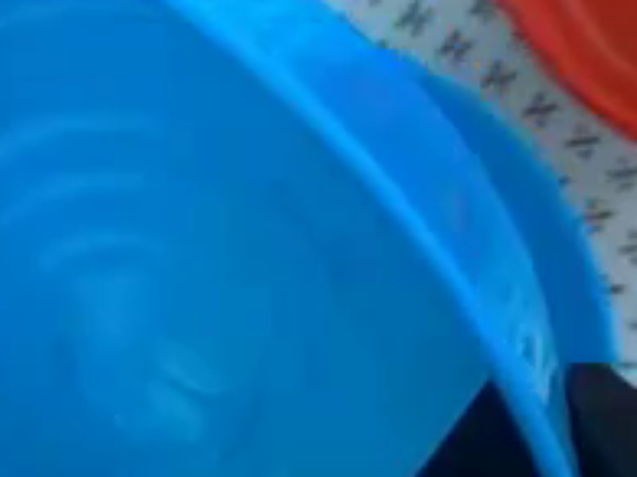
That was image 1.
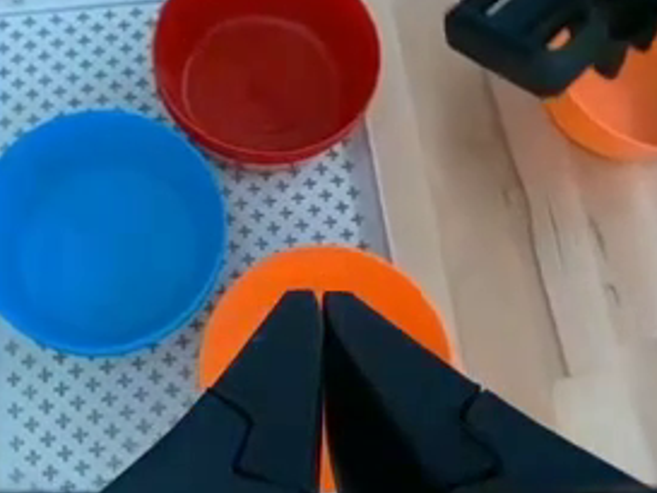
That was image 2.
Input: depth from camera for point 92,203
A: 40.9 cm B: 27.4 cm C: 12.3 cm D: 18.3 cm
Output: A
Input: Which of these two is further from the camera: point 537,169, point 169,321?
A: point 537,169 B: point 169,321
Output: A
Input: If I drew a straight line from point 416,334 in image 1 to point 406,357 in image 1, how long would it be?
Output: 0.3 cm
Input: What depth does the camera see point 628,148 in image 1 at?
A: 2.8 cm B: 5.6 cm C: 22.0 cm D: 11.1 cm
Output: C
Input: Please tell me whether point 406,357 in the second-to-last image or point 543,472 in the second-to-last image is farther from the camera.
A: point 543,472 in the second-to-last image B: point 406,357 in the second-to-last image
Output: B
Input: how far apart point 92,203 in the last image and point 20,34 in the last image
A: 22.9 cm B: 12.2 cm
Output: B
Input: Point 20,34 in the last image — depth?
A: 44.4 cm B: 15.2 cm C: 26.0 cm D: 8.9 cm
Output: A
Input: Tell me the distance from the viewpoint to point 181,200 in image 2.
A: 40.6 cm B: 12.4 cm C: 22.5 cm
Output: A
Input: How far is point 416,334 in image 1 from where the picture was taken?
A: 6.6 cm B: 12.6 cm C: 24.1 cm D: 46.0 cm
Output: B
